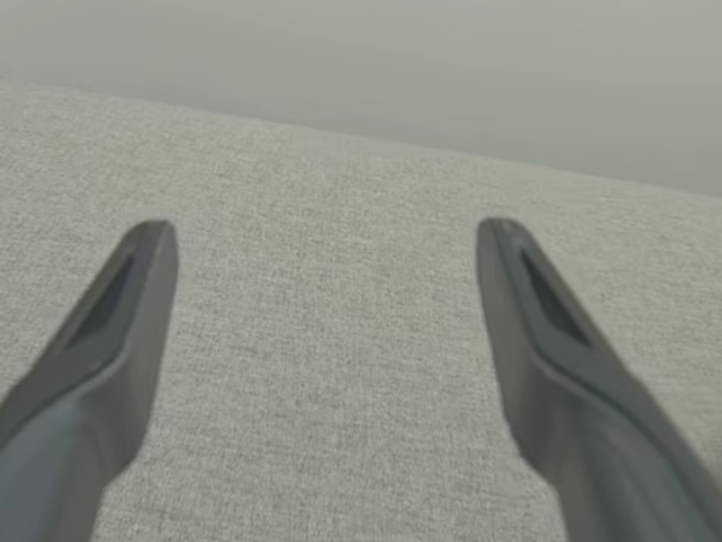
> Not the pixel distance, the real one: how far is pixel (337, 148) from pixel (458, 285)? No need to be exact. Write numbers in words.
thirteen centimetres
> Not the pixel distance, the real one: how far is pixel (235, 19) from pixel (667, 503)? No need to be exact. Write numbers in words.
sixty-four centimetres
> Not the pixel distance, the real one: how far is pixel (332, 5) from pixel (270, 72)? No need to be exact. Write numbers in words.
nine centimetres
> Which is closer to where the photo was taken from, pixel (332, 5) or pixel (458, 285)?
pixel (458, 285)
